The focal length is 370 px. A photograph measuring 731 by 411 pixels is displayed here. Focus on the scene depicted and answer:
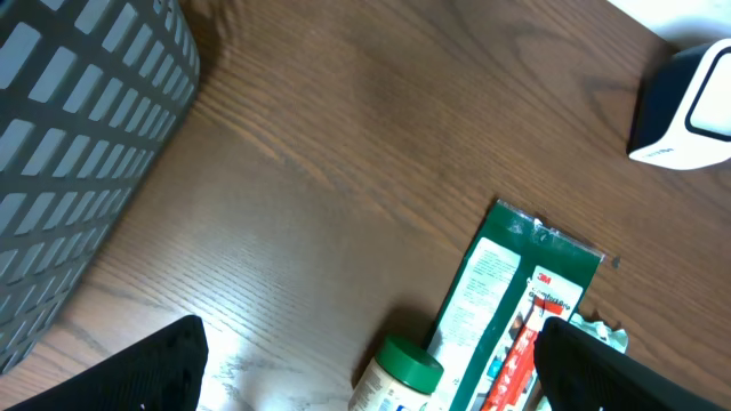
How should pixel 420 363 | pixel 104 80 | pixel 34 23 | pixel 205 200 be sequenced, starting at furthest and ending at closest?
1. pixel 205 200
2. pixel 420 363
3. pixel 104 80
4. pixel 34 23

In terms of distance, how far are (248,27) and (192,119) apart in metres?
0.110

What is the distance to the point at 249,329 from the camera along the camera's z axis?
0.380 metres

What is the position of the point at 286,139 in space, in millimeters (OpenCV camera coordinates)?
(-85, -68, 385)

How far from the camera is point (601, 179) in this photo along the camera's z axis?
43.8cm

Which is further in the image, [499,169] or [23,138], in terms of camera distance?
[499,169]

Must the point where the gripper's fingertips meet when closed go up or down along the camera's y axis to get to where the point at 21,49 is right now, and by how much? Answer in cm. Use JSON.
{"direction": "up", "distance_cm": 9.4}

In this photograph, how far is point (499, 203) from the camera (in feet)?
1.356

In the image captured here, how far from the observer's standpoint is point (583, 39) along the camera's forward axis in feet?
1.423

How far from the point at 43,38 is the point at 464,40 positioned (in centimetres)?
37.4

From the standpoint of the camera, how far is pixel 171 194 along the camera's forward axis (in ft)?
1.214

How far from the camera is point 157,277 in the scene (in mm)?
367

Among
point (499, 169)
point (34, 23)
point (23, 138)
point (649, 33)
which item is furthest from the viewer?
point (649, 33)

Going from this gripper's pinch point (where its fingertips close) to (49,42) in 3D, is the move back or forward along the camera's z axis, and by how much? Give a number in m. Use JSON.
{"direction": "forward", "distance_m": 0.058}

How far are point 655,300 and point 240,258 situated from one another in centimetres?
49.0

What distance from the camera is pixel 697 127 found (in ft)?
1.253

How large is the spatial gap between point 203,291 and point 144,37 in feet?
0.802

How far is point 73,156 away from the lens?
0.214 meters

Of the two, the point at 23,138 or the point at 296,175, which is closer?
the point at 23,138

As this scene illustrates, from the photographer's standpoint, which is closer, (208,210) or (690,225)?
(208,210)

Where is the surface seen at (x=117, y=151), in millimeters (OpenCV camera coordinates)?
(-180, -39, 265)

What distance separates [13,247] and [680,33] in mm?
655

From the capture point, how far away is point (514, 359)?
0.395m

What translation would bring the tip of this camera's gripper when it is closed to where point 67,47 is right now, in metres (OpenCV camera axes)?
(-0.134, -0.105, 0.069)

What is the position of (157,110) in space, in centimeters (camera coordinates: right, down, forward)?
(-16.9, -7.7, 29.5)

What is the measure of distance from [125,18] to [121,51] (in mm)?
20

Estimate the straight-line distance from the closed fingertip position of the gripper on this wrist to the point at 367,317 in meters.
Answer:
0.314
